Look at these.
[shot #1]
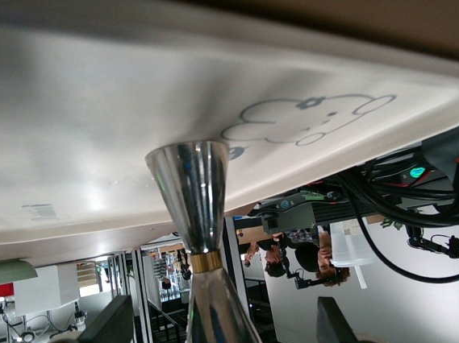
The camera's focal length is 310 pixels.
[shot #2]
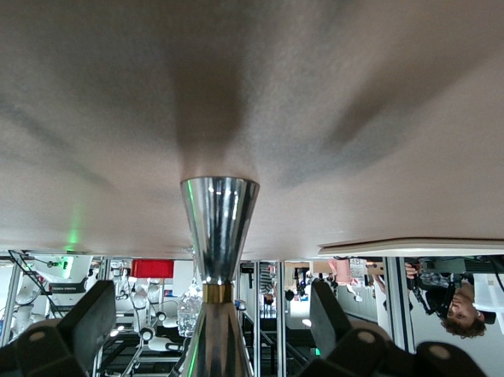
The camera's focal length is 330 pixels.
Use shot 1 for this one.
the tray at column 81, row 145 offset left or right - 2 inches left
